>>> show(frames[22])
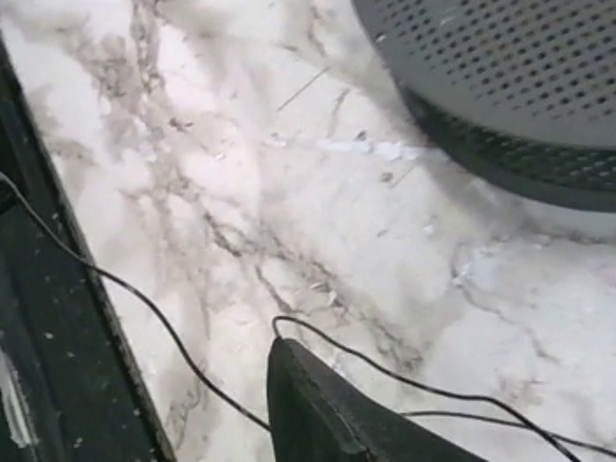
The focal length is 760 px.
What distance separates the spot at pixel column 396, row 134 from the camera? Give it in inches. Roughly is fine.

14

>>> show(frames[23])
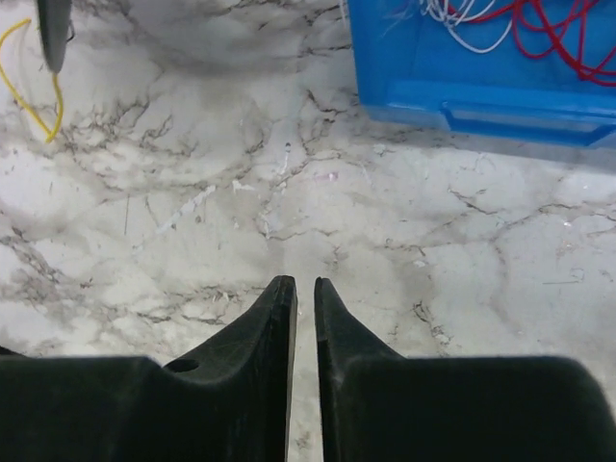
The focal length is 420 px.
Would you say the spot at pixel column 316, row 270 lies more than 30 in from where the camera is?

no

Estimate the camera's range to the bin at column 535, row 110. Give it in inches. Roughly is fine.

7

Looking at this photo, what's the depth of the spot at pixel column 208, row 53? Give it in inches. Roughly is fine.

12

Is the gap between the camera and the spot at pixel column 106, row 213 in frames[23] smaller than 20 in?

yes

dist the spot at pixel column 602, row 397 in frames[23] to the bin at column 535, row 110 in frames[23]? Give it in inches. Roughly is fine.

7

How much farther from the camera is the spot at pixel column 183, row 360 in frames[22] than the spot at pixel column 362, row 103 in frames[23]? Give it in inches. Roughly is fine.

6

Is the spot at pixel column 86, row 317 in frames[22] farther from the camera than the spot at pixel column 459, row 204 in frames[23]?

yes

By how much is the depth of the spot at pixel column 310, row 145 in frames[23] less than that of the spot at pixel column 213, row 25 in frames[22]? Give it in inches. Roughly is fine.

5

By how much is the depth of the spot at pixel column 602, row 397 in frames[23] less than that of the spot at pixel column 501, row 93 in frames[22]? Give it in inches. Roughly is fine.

10

